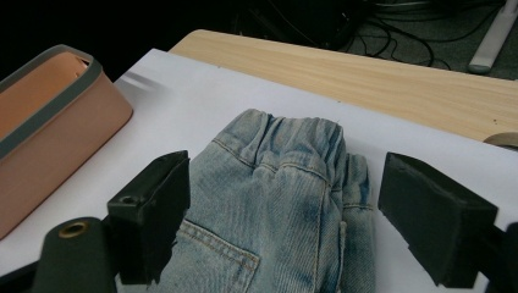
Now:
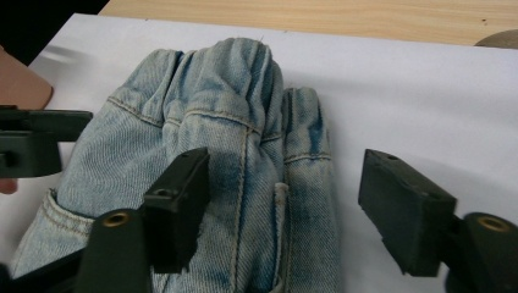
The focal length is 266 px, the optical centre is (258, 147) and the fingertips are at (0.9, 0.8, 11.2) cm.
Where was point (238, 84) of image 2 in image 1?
[321, 151]
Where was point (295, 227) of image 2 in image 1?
[345, 255]
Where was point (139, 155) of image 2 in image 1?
[235, 185]
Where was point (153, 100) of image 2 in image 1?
[249, 147]
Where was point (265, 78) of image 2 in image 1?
[337, 149]
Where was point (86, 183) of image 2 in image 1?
[198, 200]
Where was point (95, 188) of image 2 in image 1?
[205, 204]
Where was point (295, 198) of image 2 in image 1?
[347, 234]
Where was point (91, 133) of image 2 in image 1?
[201, 164]
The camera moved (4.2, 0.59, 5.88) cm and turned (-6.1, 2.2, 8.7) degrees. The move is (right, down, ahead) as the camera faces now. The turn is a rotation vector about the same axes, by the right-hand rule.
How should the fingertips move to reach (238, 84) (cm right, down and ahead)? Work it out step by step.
Match in image 1: (321, 151)
Lens distortion: small
Corrected for the turn = (321, 151) rotated by (6.1, -2.2, -8.7) degrees = (308, 114)
Shift in x = 308 − 238 = 70 px
Pixels from centre = 308 − 258 = 50 px
Depth = (focal length × move right − pixels from centre × move ahead) ÷ shift = (266 × 4.2 − 50 × 5.88) ÷ 70 = (1117.2 − 294) ÷ 70 = 823.2 ÷ 70 = 11.8 cm
Right of the camera = (x − centre x) × depth ÷ focal length = (238 − 258) × 11.8 ÷ 266 = -0.9 cm
Down from the camera = (y − centre y) × depth ÷ focal length = (84 − 147) × 11.8 ÷ 266 = -2.8 cm
From the fingertips = (right, down, depth) − fingertips = (-0.9, -2.8, 11.8) − (0.9, 0.8, 11.2) = (-1.8, -3.6, 0.6) cm
Between the fingers? no
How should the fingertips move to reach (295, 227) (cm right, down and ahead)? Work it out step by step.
Match in image 1: (345, 255)
Lens distortion: small
Corrected for the turn = (345, 255) rotated by (6.1, -2.2, -8.7) degrees = (344, 209)
Shift in x = 344 − 295 = 49 px
Pixels from centre = 344 − 258 = 86 px
Depth = (focal length × move right − pixels from centre × move ahead) ÷ shift = (266 × 4.2 − 86 × 5.88) ÷ 49 = (1117.2 − 505.68) ÷ 49 = 611.52 ÷ 49 = 12.5 cm
Right of the camera = (x − centre x) × depth ÷ focal length = (295 − 258) × 12.5 ÷ 266 = 1.7 cm
Down from the camera = (y − centre y) × depth ÷ focal length = (227 − 147) × 12.5 ÷ 266 = 3.8 cm
From the fingertips = (right, down, depth) − fingertips = (1.7, 3.8, 12.5) − (0.9, 0.8, 11.2) = (0.8, 3.0, 1.3) cm
Between the fingers? no
